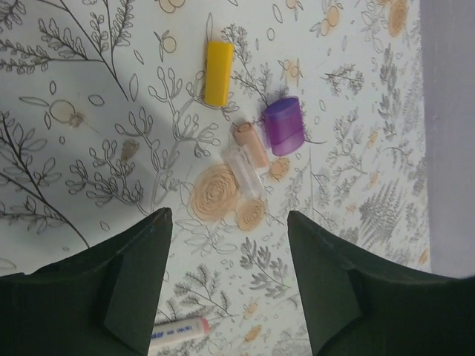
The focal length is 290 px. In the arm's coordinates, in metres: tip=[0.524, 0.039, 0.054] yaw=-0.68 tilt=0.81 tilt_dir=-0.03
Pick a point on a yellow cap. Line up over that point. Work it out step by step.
Yellow cap: pixel (220, 51)
Spot straight below the gripper: (193, 193)
Gap right in the picture ≈ 0.012 m
Gap up in the picture ≈ 0.077 m
Picture right, in the arm's axes = (cos(yaw), sin(yaw)) = (cos(-0.68), sin(-0.68)) = (0.778, -0.629)
Picture up, in the arm's axes = (-sin(yaw), cos(yaw)) = (0.629, 0.778)
Move = gap right × picture right + gap up × picture up = 0.012 × (0.778, -0.629) + 0.077 × (0.629, 0.778) = (0.058, 0.052) m
Target = tip + move = (0.524, 0.039) + (0.058, 0.052) = (0.582, 0.091) m
Distance to move = √(0.058² + 0.052²) = 0.078 m
Lined up before moving (within 0.02 m)? 0.078 ≥ 0.02, so no
